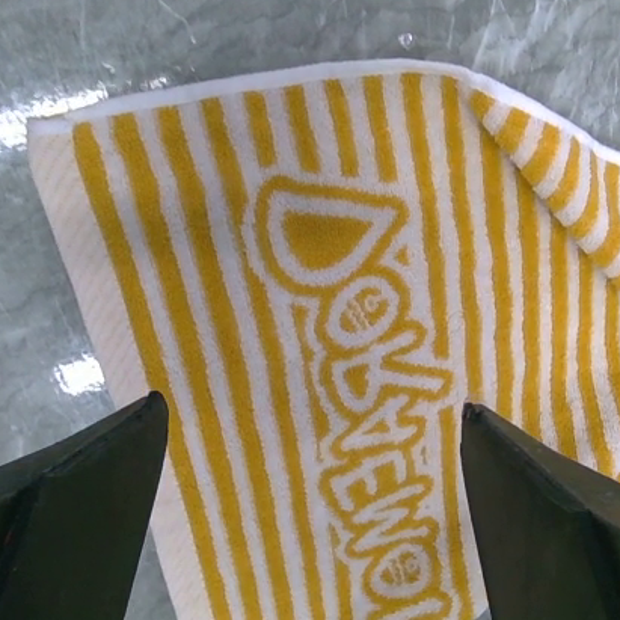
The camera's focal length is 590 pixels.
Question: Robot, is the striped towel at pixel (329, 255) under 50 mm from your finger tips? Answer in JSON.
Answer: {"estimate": false}

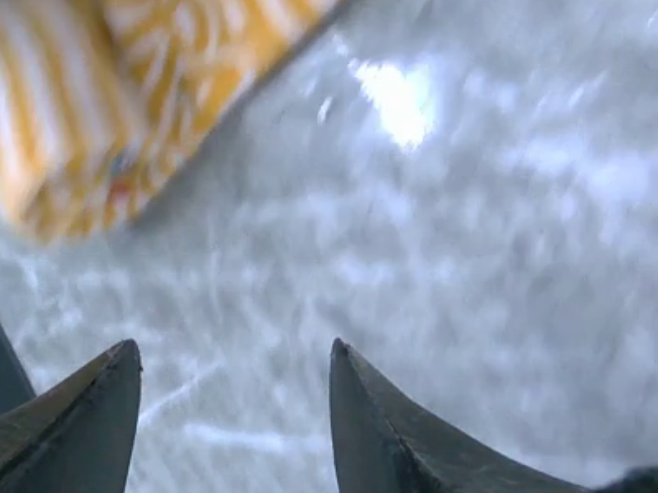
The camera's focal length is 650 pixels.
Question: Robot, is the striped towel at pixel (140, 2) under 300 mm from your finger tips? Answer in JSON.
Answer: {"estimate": true}

